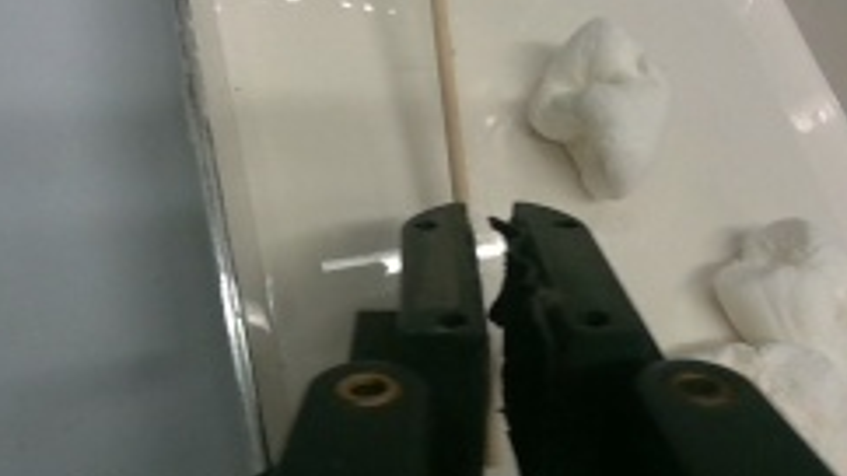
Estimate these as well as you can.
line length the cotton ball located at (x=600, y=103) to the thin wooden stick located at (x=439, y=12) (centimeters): 4
